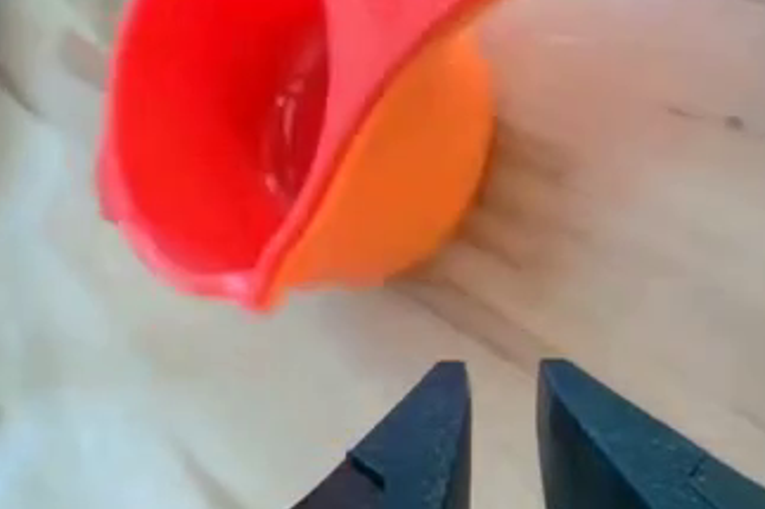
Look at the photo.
**Question:** With image x growing to the right, if the target is the orange cup at (420, 188) and the gripper is at the red cup at (256, 93), is the error (target x minus gripper x) negative or positive?
**Answer:** Positive

**Question:** Taking x as the pixel column, increasing rightward, which object would argmax over x return: the red cup at (256, 93) or the orange cup at (420, 188)?
**Answer:** The orange cup

